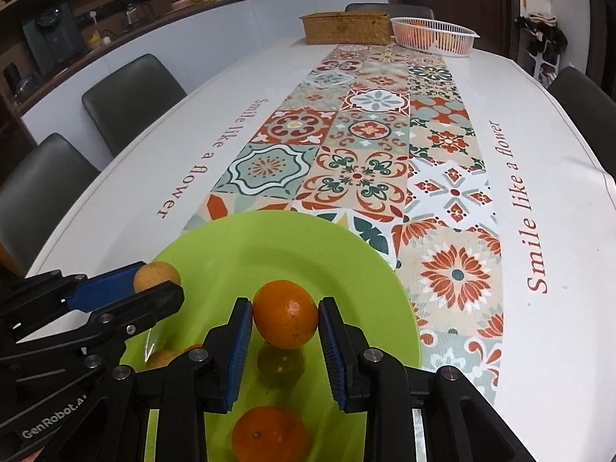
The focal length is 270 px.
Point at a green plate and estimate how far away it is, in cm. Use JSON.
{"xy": [263, 247], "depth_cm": 20.0}
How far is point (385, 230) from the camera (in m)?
0.203
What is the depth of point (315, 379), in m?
0.141
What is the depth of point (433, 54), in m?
0.484
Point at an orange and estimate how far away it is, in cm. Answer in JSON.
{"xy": [285, 313], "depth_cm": 11.1}
